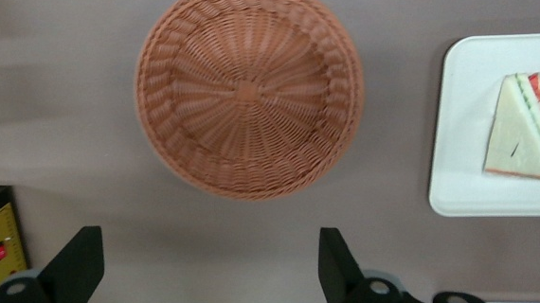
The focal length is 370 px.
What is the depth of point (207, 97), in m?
0.519
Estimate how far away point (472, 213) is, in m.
0.547
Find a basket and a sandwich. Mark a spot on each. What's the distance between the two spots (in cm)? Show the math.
Basket: at (248, 87), depth ≈ 50.9 cm
Sandwich: at (515, 132), depth ≈ 47.1 cm
Gap across the image ≈ 35.0 cm
Depth gap = 50.9 - 47.1 = 3.8 cm
Distance = √(gap across the image² + depth gap²) = √(35.0² + 3.8²) = 35.2 cm
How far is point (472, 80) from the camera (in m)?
0.497
